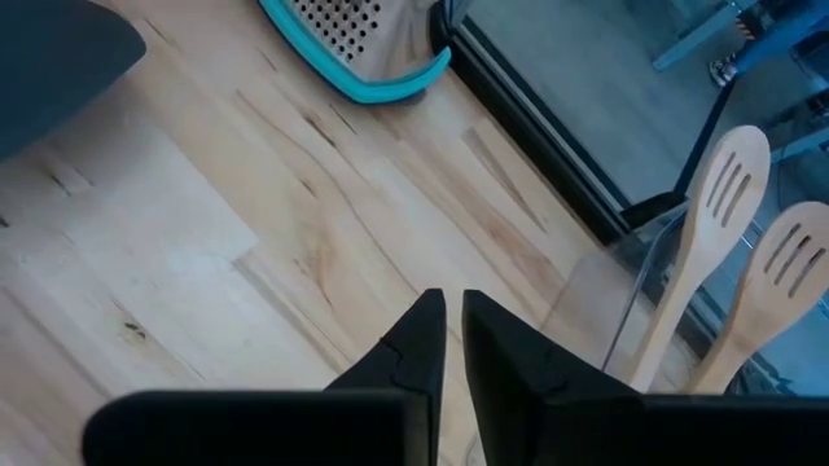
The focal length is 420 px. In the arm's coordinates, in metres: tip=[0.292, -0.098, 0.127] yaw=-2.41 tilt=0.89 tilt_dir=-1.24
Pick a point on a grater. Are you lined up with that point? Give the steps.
Grater: at (358, 38)
Where the gripper would land if lowered vertically: (317, 370)
Error right in the image ≈ -0.009 m, after correcting for the viewing angle (in raw pixels, the point is right of the landing spot)
Error up in the image ≈ 0.187 m
Image right, in the arm's axes = (cos(yaw), sin(yaw)) = (cos(-2.41), sin(-2.41)) = (-0.744, -0.668)
Image up, in the arm's axes = (-sin(yaw), cos(yaw)) = (0.668, -0.744)
Move = error right * image right + error up * image up = -0.009 * (-0.744, -0.668) + 0.187 * (0.668, -0.744) = (0.132, -0.133) m
Target = tip + move = (0.292, -0.098) + (0.132, -0.133) = (0.424, -0.231) m
Distance to move = sqrt(0.132^2 + (-0.133)^2) = 0.187 m
Lined up (within 0.02 m)? 0.187 >= 0.02, so no
